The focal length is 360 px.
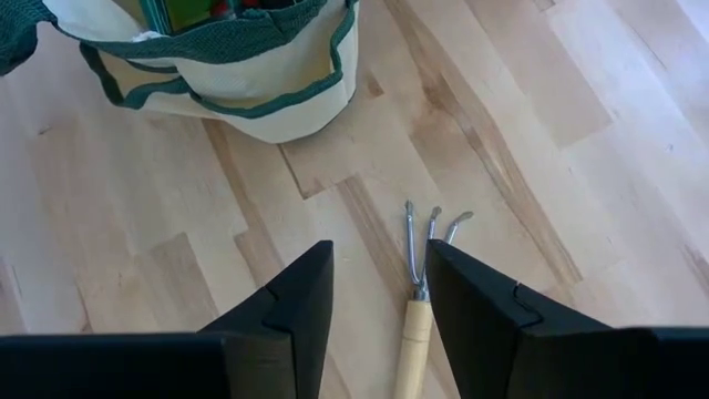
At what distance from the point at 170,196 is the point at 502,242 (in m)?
0.24

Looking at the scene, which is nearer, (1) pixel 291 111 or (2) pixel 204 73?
(2) pixel 204 73

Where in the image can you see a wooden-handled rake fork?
(420, 289)

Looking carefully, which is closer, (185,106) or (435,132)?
(185,106)

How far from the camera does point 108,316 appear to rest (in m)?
0.25

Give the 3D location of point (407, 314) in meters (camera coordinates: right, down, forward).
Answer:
(0.036, 0.074, 0.232)

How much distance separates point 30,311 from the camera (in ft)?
0.84

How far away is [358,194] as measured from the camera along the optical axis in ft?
0.83

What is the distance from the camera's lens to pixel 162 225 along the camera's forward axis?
26.0 cm

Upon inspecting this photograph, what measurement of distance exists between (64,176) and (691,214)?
1.462ft

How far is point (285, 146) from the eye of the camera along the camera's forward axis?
26.3cm

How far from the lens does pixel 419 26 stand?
269mm

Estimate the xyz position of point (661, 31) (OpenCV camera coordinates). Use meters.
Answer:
(0.222, -0.120, 0.255)

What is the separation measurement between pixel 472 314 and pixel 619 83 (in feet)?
0.86

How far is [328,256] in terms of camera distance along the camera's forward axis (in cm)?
9.3

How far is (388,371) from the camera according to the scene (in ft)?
0.77

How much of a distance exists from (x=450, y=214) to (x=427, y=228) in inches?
0.74

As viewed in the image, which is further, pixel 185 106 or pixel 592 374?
pixel 185 106
